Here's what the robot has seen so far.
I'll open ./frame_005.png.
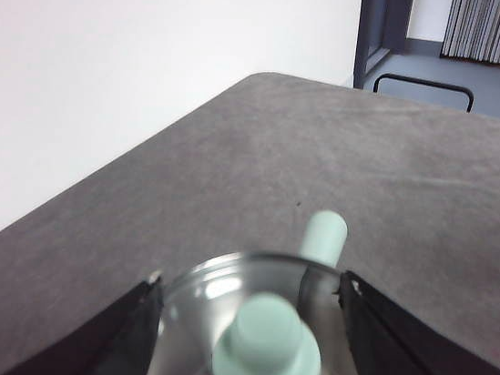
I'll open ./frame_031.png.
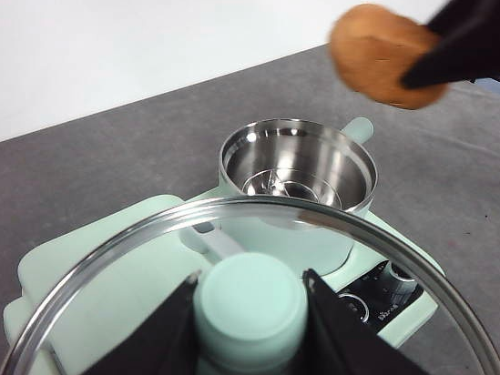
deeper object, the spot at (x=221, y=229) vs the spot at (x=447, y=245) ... The spot at (x=447, y=245).
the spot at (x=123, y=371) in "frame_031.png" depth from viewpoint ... 7.4 cm.
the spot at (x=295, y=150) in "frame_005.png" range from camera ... 63.8 cm.
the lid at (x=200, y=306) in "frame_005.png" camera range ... 26.1 cm.
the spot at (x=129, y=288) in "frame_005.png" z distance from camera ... 43.2 cm.
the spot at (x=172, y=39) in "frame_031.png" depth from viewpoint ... 72.4 cm.
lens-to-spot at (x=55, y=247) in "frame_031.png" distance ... 37.9 cm.
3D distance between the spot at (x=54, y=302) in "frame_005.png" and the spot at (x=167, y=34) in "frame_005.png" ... 42.6 cm.
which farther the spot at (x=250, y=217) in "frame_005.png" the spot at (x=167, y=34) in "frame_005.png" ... The spot at (x=167, y=34) in "frame_005.png".
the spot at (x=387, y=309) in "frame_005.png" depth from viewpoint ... 9.5 cm.
